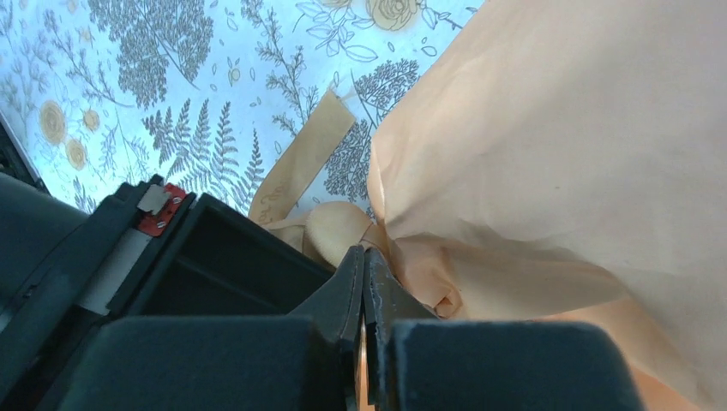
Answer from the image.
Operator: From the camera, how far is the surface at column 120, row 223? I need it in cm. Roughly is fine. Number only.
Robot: 11
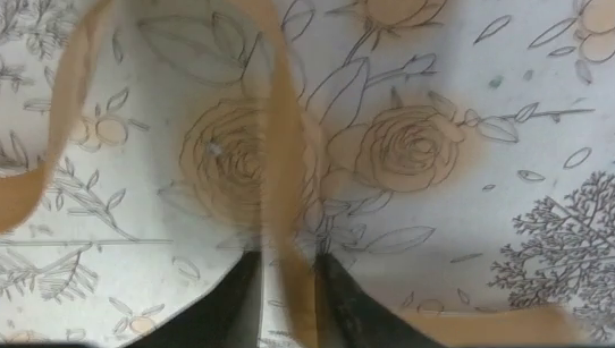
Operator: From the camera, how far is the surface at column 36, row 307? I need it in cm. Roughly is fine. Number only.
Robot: 16
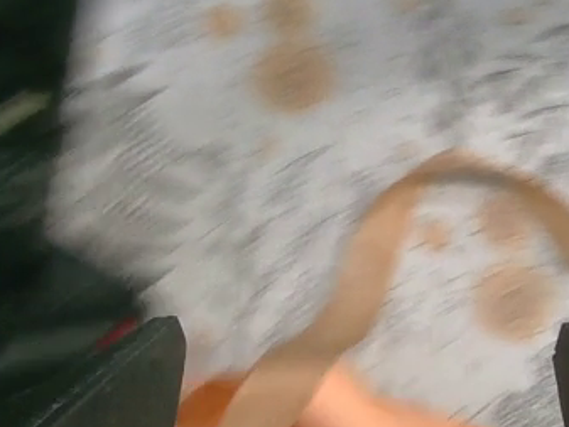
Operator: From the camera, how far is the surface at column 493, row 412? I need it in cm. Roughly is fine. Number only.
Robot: 34
